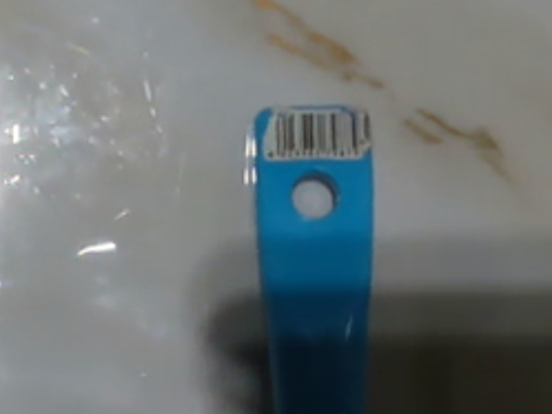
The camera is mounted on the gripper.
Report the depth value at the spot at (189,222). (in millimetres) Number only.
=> 220
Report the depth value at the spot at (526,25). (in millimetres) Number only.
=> 232
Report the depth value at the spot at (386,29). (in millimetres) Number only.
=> 228
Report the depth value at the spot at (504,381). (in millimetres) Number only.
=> 229
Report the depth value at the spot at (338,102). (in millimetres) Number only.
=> 225
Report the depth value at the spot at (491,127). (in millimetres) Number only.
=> 230
